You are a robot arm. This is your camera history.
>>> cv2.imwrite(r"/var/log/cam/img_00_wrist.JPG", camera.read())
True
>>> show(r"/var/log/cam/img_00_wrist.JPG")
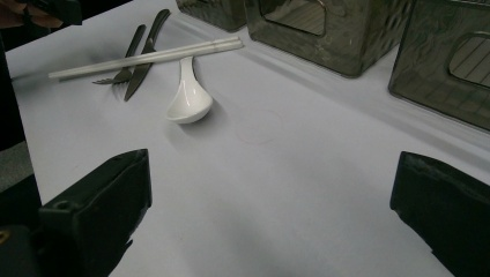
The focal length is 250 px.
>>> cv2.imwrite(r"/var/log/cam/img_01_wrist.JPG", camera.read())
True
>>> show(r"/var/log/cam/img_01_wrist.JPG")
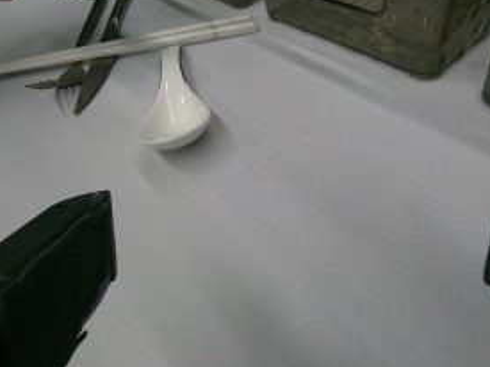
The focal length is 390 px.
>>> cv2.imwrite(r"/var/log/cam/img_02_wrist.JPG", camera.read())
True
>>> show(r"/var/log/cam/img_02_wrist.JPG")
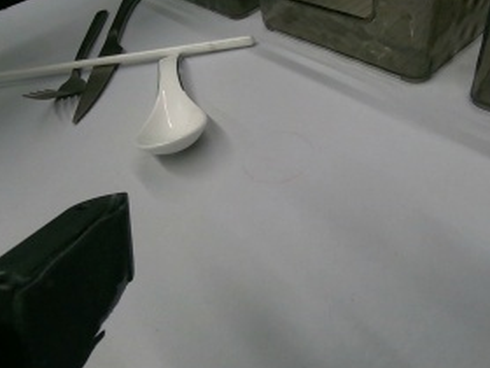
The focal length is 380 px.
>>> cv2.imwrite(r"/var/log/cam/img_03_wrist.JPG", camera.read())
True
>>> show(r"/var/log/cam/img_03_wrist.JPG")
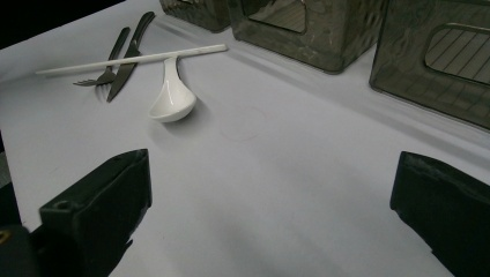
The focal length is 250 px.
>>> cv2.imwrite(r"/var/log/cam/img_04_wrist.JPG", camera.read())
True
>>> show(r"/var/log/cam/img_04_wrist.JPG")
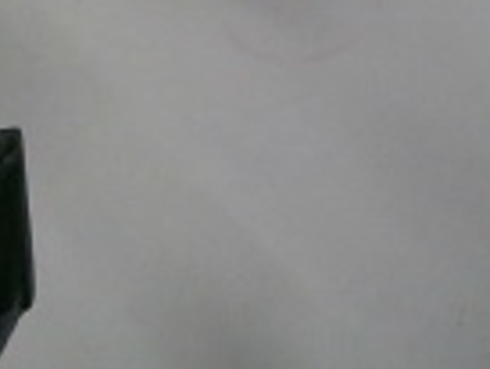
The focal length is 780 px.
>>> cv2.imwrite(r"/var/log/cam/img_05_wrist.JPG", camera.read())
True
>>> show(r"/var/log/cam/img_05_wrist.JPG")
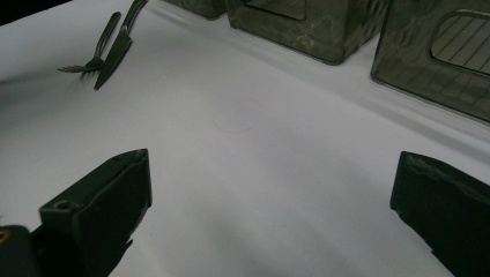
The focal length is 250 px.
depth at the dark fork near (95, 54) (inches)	11.6
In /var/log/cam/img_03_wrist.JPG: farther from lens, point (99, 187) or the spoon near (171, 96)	spoon near (171, 96)
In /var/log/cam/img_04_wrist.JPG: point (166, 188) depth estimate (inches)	6.6
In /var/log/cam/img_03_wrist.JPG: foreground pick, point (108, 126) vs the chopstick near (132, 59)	point (108, 126)
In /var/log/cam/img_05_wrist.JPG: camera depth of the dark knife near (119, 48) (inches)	11.7
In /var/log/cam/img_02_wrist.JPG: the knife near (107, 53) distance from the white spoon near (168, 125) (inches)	5.8
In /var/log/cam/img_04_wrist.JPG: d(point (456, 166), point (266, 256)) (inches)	1.6
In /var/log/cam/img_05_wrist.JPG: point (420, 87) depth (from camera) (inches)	6.9
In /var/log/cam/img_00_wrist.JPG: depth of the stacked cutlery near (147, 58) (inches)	12.4
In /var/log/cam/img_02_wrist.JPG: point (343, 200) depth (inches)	7.0
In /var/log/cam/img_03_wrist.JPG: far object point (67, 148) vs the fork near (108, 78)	fork near (108, 78)
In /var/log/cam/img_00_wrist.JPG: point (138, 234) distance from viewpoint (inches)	6.4
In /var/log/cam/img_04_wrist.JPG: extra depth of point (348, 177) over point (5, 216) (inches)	3.2
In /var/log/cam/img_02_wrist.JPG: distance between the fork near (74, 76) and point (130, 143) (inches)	4.6
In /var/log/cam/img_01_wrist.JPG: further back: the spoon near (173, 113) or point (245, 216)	spoon near (173, 113)
